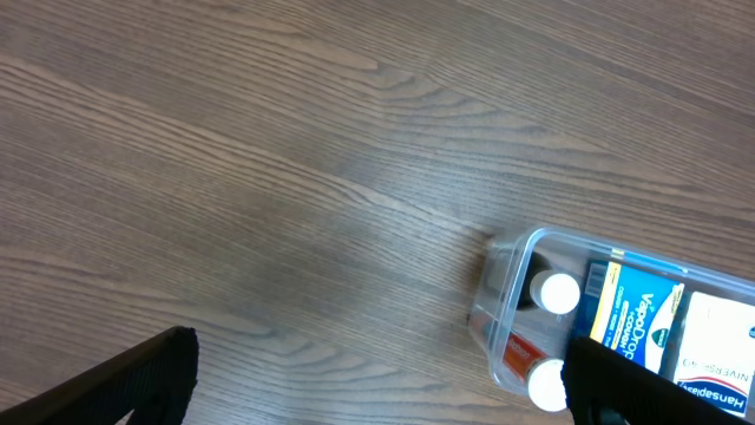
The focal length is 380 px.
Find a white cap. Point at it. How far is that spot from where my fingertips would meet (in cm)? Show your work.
Where the fingertips would meet: pixel (375, 349), depth ≈ 9.5 cm
White cap: pixel (555, 287), depth ≈ 27.6 cm
Ahead = object depth − fingertip depth = 27.6 − 9.5 = 18.1 cm
Right of the fingertips ≈ 12.8 cm
Down from the fingertips ≈ 2.0 cm
Total distance = √(ahead² + right² + down²) = √(18.1² + 12.8² + 2.0²) = 22.3 cm
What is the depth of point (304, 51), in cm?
37.6
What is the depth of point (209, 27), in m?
0.368
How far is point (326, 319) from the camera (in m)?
0.377
